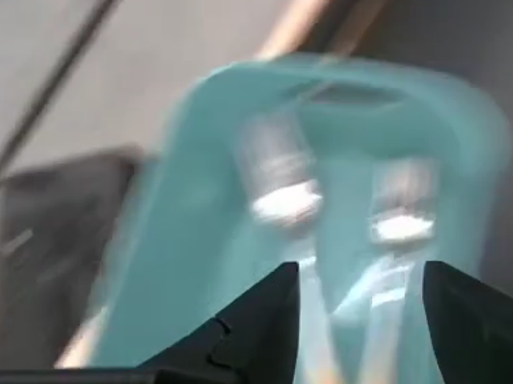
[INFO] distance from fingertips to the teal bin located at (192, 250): 149 mm
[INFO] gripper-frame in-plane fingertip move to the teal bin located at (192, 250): left 80 mm / down 48 mm
